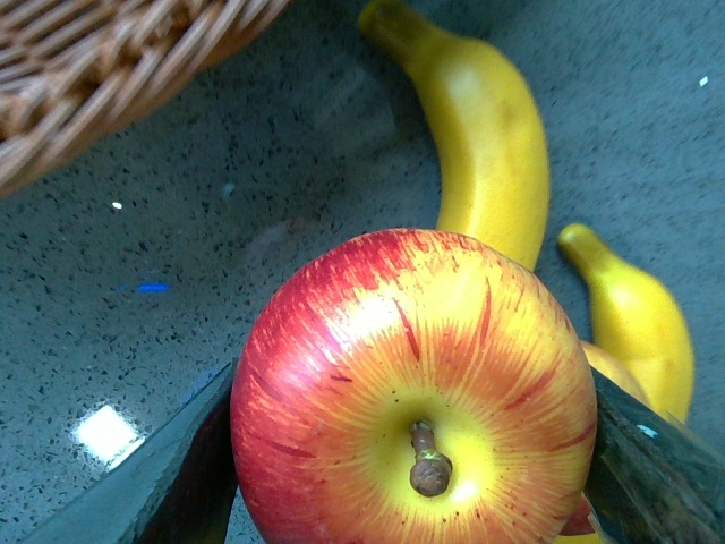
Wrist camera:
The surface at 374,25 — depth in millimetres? 170 millimeters
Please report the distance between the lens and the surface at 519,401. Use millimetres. 68 millimeters
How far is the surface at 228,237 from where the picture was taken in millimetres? 177 millimeters
